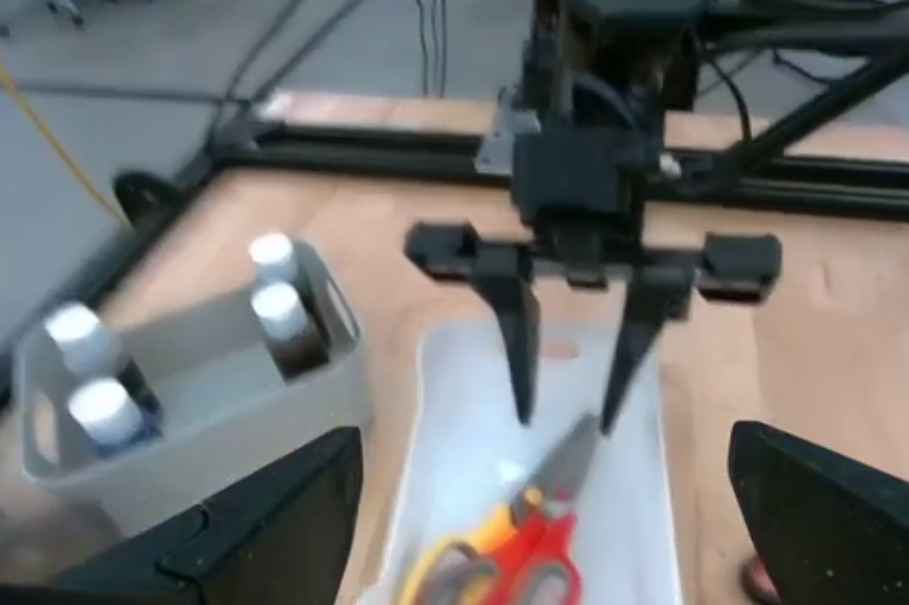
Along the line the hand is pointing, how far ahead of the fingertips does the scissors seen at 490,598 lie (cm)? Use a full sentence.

The remaining forward travel before the fingers are even with the scissors seen at 490,598 is 14.7 centimetres.

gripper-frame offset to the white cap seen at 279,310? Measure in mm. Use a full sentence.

The fingertips will meet the white cap seen at 279,310 after a gripper-frame move of 132 millimetres to the left, 54 millimetres down and 249 millimetres forward.

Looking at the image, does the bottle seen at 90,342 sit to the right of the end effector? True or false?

false

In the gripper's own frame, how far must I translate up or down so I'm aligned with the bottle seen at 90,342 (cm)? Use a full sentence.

The gripper's vertical error to the bottle seen at 90,342, expressed in its own frame, is 7.2 centimetres down.

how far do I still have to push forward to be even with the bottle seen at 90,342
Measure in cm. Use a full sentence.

The along-axis distance from the fingertips to the bottle seen at 90,342 works out to 24.2 centimetres.

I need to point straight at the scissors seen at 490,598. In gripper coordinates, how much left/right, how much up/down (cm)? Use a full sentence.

To line the gripper up with the scissors seen at 490,598 in its own frame, it should move 0.8 centimetres to the left and 17.2 centimetres down.

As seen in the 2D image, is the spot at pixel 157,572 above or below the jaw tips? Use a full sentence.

The spot at pixel 157,572 appears below the jaw tips in the 2D image.

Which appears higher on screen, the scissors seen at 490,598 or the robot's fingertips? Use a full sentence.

In the picture, the robot's fingertips appear higher than the scissors seen at 490,598.

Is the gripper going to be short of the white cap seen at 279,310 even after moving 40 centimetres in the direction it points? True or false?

false

